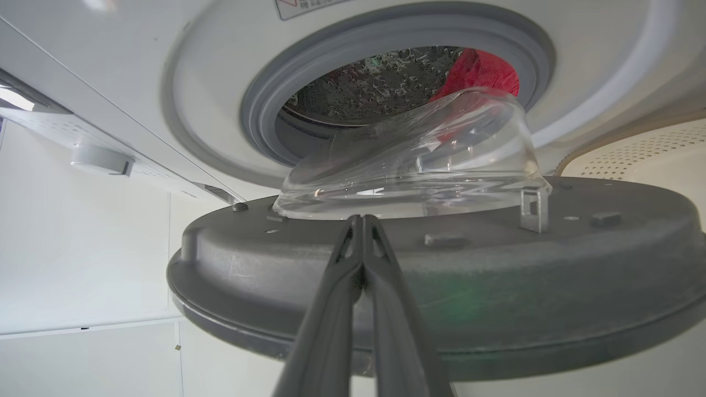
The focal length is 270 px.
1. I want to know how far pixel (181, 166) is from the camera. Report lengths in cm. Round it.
Somewhere near 34 cm.
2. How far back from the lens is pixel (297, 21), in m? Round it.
Its depth is about 0.16 m.
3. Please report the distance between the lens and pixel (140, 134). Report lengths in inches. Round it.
Roughly 10 in from the viewpoint.
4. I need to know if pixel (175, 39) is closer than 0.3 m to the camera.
Yes.
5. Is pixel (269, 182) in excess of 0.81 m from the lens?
No.
